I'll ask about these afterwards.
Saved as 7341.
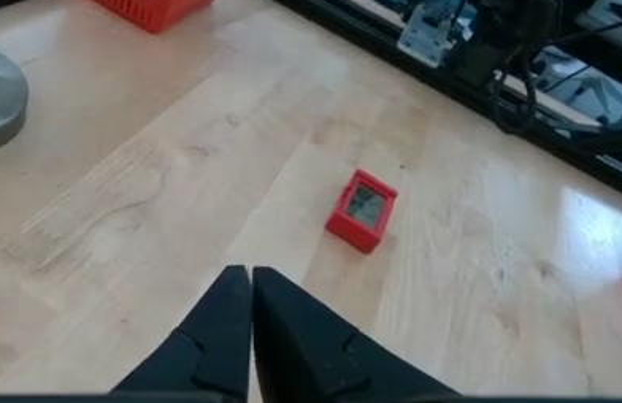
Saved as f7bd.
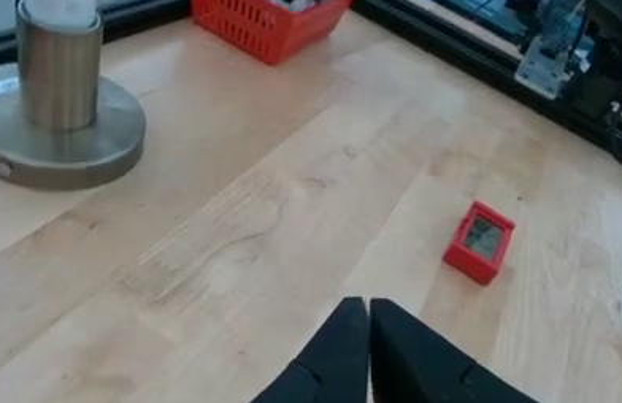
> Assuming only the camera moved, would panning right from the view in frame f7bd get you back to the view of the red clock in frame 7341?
yes
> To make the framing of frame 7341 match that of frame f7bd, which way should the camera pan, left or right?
left
